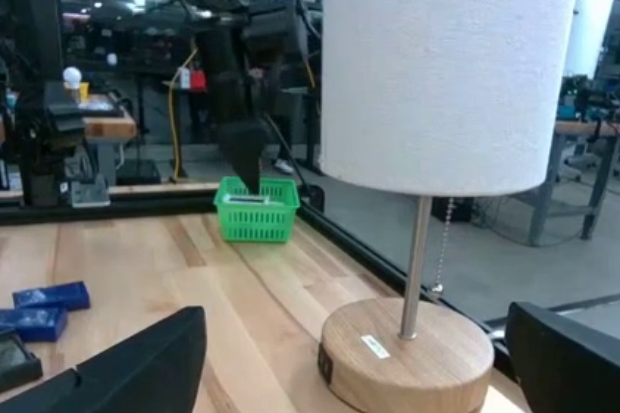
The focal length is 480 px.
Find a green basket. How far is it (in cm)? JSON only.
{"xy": [253, 222], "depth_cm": 64.2}
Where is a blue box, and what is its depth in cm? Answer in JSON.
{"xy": [40, 324], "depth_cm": 40.0}
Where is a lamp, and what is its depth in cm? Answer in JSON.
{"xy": [445, 56], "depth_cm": 25.0}
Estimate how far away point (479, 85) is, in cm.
25.5
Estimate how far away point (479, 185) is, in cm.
27.2
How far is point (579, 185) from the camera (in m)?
4.191
